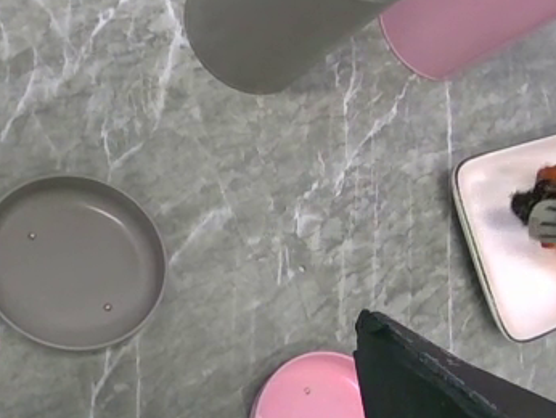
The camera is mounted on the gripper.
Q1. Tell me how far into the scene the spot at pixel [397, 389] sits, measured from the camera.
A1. 11.8 centimetres

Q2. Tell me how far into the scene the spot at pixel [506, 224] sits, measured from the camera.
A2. 56.1 centimetres

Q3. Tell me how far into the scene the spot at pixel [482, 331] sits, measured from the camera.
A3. 53.9 centimetres

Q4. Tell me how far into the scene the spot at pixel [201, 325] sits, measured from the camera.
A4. 42.0 centimetres

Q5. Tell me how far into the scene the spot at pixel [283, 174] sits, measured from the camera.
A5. 47.7 centimetres

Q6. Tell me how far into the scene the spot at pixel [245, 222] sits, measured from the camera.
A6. 45.2 centimetres

